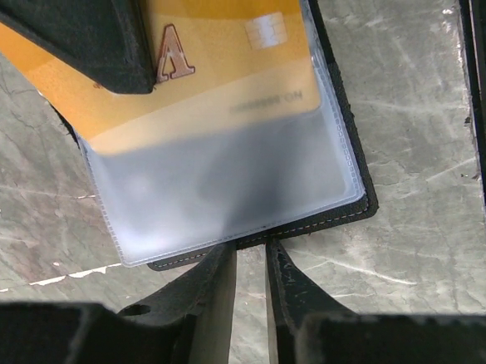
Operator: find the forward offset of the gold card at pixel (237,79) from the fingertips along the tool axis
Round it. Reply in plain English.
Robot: Projected onto the approach axis, the distance from the fingertips to the gold card at pixel (237,79) comes to 2 centimetres.
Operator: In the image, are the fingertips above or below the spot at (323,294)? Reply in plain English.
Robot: In the image, the fingertips are above the spot at (323,294).
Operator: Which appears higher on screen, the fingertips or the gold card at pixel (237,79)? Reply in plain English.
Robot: In the photo, the gold card at pixel (237,79) appears higher than the fingertips.
